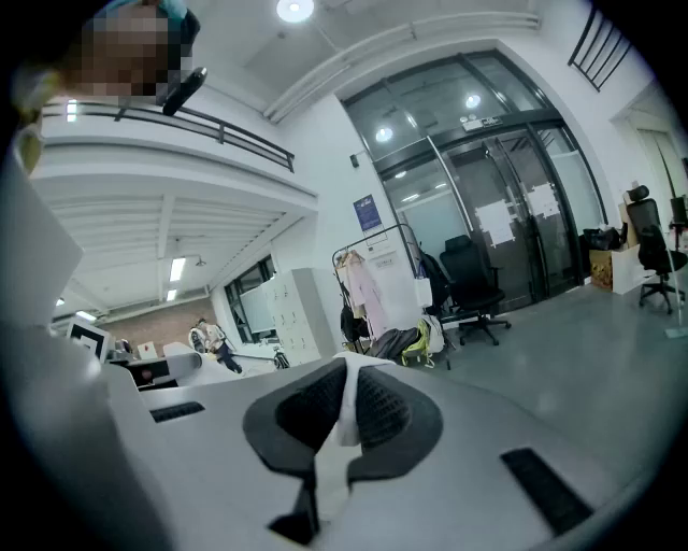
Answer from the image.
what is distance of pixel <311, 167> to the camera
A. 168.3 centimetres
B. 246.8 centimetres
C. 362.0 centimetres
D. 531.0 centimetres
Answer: B. 246.8 centimetres
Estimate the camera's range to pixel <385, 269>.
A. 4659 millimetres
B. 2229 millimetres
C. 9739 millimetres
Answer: B. 2229 millimetres
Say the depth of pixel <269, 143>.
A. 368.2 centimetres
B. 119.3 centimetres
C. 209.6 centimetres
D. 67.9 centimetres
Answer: C. 209.6 centimetres
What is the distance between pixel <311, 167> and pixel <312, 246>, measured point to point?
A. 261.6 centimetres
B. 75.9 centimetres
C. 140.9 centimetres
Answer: C. 140.9 centimetres
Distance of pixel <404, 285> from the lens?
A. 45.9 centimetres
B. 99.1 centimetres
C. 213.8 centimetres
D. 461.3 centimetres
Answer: C. 213.8 centimetres
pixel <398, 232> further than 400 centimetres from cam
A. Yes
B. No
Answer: B. No
